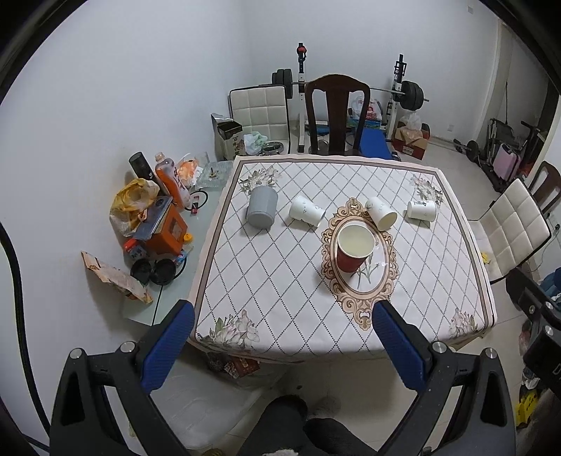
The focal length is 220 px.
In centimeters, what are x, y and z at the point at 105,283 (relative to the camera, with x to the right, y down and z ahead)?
(-52.4, 13.4, 46.9)

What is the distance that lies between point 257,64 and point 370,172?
6.319 ft

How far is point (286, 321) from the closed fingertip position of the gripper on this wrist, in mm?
380

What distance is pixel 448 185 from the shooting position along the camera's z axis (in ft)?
2.267

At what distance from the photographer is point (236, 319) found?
1.596 ft

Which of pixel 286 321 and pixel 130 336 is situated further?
pixel 130 336

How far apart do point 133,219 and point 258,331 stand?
48.5 centimetres

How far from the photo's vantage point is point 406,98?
152.9cm

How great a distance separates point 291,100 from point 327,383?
8.040 feet

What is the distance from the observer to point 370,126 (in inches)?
73.67

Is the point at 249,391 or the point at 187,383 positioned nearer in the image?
the point at 187,383

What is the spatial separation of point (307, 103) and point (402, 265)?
1.098 meters

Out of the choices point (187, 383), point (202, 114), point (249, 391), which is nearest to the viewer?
point (187, 383)

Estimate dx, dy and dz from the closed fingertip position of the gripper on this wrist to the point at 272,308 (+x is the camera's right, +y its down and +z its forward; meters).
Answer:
(-0.024, 0.133, 0.366)

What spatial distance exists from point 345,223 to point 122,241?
27.70 inches

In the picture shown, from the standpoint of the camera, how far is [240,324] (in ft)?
1.572

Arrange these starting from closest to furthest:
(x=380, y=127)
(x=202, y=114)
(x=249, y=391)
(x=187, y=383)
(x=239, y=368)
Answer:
(x=187, y=383) < (x=249, y=391) < (x=239, y=368) < (x=202, y=114) < (x=380, y=127)

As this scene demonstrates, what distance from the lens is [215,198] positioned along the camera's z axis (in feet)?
2.409

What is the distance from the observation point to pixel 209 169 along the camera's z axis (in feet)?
2.637

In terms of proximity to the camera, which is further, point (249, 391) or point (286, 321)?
point (249, 391)

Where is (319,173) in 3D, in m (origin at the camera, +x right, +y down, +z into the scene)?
(0.136, -0.237, 0.756)

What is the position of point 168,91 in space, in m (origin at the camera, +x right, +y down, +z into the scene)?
(-0.473, -0.611, 0.649)

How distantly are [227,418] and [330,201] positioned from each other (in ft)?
2.504

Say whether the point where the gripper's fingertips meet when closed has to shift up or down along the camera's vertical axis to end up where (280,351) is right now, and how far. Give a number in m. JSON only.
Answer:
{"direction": "down", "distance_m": 0.222}

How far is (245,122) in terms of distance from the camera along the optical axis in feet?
4.556

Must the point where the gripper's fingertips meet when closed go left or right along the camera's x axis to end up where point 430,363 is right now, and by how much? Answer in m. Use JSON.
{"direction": "right", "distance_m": 0.058}

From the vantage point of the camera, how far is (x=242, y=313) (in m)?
0.496
